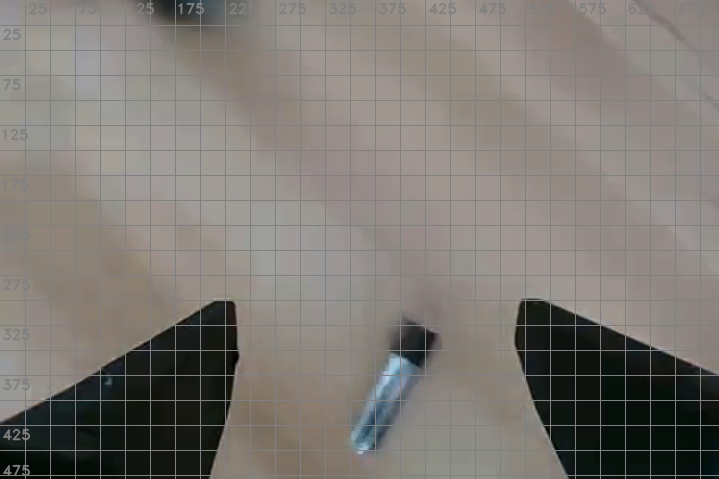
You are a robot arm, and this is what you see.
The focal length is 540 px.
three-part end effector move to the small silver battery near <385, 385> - Right 0.9 cm, down 6.9 cm, forward 7.3 cm.
